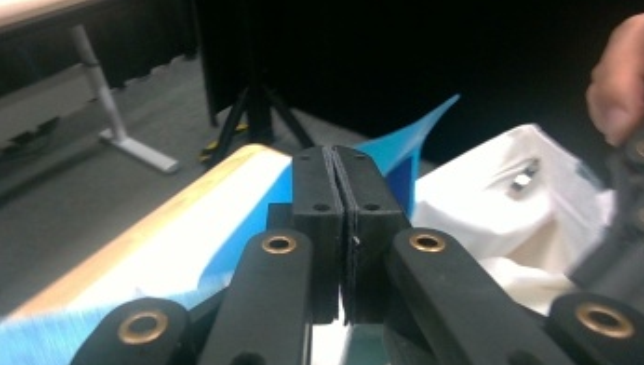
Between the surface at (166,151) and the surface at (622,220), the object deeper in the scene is the surface at (166,151).
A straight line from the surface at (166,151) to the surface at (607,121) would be 70 inches long.
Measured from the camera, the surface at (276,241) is 3 inches away.
